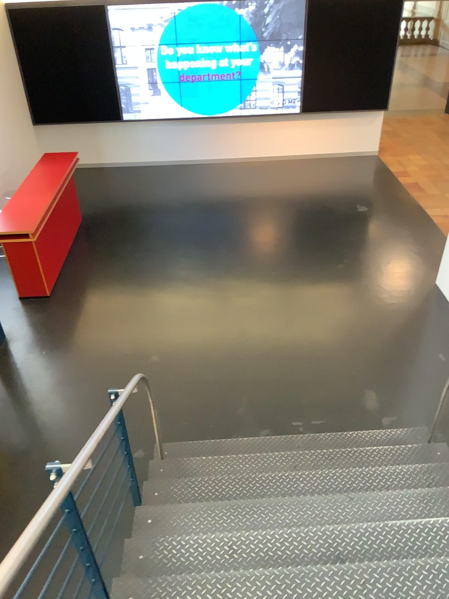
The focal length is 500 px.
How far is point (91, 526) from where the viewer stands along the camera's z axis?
2402 mm

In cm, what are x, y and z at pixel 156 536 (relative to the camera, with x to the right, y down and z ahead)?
(-35, 127, 262)

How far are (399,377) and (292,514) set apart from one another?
229 cm

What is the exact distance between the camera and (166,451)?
3807mm

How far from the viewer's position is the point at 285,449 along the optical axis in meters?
3.71

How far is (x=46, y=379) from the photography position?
4.74 meters

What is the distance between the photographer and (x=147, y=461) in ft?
11.9

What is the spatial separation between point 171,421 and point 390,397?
76.5 inches

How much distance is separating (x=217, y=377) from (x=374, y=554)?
8.20ft

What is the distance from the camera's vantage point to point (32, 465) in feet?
12.8

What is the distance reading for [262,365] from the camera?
15.9 ft

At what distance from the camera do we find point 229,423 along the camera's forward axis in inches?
167

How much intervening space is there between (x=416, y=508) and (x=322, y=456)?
2.76 ft

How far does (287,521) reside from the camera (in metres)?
2.71

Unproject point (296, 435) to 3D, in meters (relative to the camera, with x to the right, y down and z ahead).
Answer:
(0.59, 1.13, 3.98)

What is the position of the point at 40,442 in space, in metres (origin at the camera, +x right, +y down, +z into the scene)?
(-1.52, 1.23, 4.13)

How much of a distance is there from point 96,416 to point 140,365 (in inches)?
29.1
